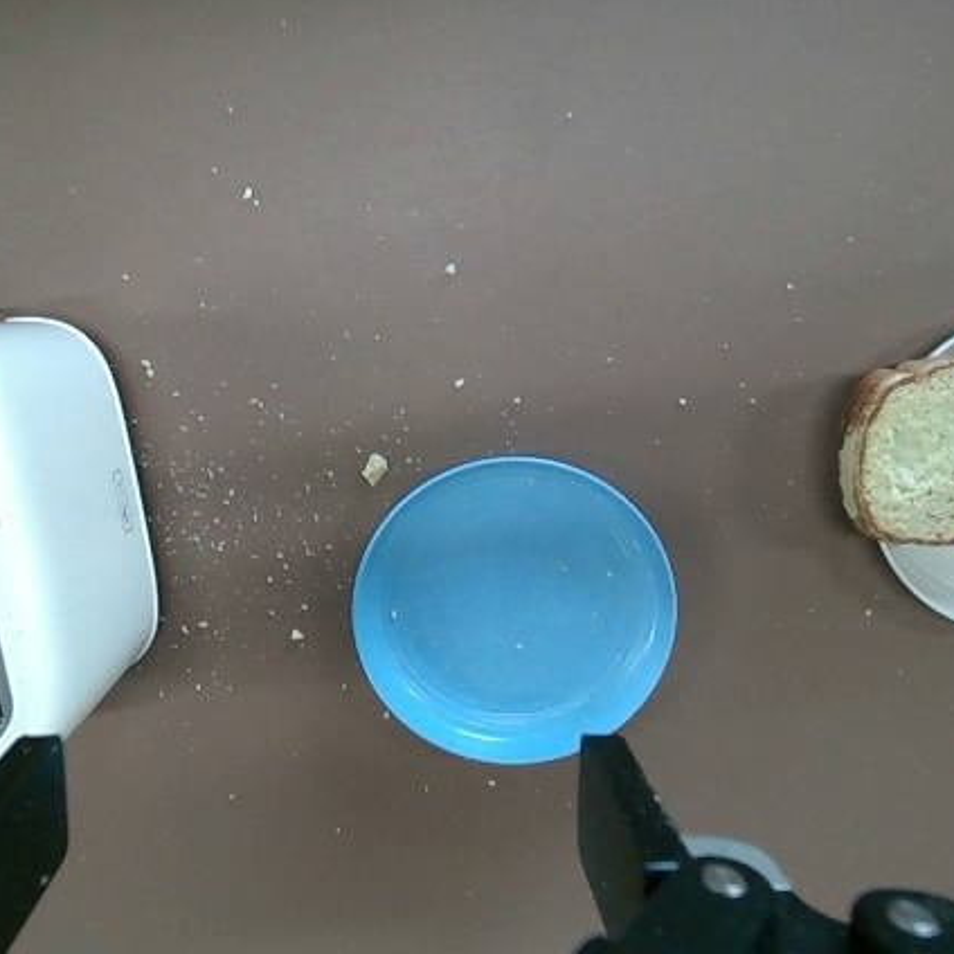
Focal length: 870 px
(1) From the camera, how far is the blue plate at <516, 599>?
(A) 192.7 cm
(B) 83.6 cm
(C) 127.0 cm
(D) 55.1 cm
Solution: D
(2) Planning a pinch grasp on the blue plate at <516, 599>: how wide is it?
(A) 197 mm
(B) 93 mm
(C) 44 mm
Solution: A
